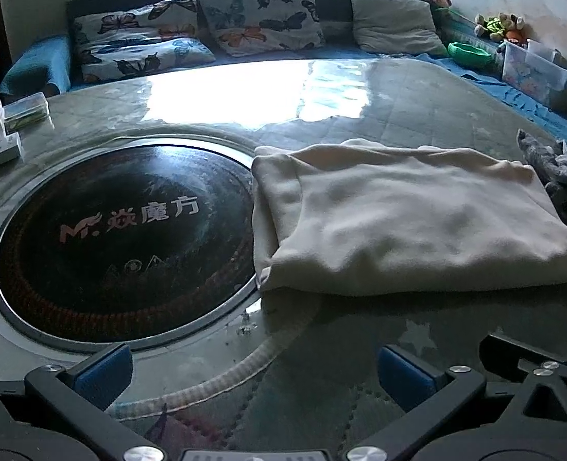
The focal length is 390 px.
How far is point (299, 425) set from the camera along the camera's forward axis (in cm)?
16.6

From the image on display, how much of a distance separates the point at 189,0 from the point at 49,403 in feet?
6.605

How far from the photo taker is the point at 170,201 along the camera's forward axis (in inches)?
11.68

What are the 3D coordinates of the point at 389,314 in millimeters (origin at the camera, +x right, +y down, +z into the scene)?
(65, 51, 222)

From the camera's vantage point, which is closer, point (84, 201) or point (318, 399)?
point (318, 399)

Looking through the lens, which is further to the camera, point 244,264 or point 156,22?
point 156,22

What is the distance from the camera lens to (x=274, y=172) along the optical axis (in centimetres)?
28.4

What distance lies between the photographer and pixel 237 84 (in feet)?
1.638

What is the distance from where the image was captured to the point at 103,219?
10.92 inches

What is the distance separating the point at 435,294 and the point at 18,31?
2216 millimetres

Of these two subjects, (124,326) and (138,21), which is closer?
(124,326)

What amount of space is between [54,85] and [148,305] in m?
1.218

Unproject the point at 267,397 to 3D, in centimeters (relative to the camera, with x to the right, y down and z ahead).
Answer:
(-0.7, 8.3, 17.7)

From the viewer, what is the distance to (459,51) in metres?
1.876

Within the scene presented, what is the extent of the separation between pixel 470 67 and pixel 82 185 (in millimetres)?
2224

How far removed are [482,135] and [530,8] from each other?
7.034 ft

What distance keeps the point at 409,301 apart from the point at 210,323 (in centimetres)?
12.4

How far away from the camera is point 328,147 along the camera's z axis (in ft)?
1.022

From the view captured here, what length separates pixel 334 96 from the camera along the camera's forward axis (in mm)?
484

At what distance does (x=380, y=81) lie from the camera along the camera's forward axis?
55.2 centimetres

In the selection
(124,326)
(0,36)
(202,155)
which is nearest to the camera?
(124,326)

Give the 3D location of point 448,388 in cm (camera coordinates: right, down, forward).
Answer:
(4.2, 3.9, 8.3)

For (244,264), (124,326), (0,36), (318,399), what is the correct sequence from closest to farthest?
(318,399)
(124,326)
(244,264)
(0,36)
